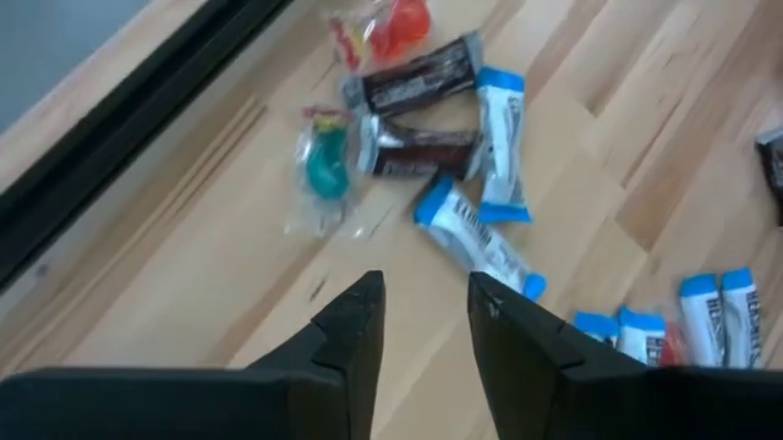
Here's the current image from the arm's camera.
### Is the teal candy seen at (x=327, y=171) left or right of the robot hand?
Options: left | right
left

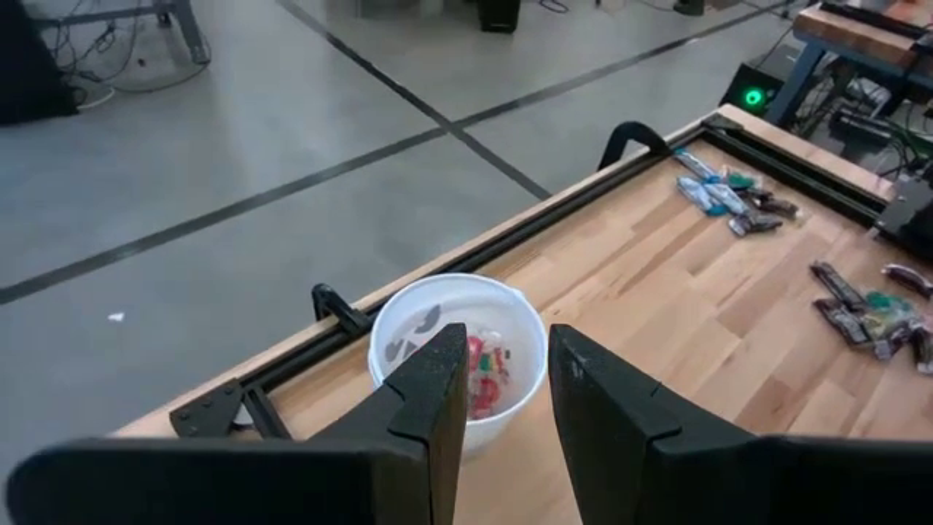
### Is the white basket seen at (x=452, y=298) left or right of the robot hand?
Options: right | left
left

